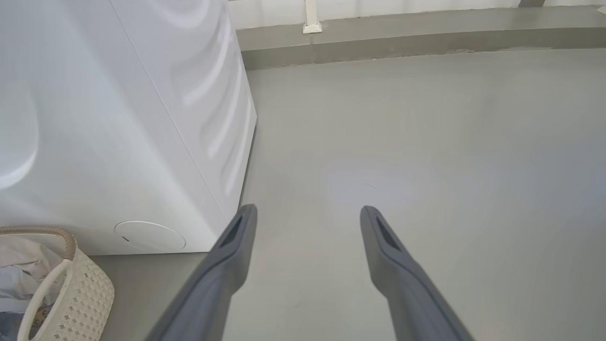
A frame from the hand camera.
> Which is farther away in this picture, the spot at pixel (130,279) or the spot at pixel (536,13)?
the spot at pixel (536,13)
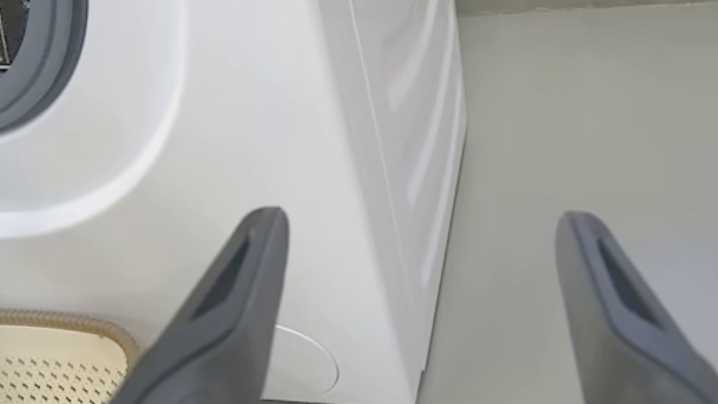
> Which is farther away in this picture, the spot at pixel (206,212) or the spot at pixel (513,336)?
the spot at pixel (513,336)
